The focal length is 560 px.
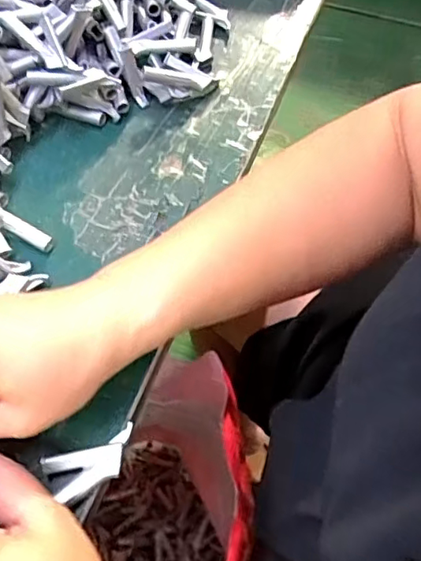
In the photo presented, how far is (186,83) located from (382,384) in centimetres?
27.7

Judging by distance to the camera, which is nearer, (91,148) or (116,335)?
(116,335)

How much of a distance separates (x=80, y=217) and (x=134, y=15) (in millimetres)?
181

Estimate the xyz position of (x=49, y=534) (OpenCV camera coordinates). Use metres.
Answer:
(-0.065, 0.100, 0.242)

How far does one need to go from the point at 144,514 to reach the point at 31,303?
567 millimetres

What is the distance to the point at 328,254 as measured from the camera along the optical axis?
12.17 inches

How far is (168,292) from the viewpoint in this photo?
0.923ft

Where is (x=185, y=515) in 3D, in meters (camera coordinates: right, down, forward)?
(-0.031, 0.284, 0.744)

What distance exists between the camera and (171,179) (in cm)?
38.5

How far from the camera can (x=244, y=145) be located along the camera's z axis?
0.401 m

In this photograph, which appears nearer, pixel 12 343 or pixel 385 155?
pixel 12 343

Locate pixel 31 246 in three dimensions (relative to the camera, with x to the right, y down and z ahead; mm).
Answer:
(-114, -23, 357)

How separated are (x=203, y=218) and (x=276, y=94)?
6.62 inches

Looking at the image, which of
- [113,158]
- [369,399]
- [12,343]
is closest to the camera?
[369,399]

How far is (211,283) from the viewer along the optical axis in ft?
0.951

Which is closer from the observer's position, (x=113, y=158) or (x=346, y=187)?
(x=346, y=187)

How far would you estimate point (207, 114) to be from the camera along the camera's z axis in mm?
415

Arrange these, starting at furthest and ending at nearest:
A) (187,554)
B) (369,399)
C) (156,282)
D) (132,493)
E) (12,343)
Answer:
1. (132,493)
2. (187,554)
3. (156,282)
4. (12,343)
5. (369,399)

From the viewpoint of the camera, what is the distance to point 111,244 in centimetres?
36.1

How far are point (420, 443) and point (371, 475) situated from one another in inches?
0.86

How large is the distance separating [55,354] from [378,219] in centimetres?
17.9

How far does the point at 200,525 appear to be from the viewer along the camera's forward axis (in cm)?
72.9

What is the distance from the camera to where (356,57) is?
1453mm
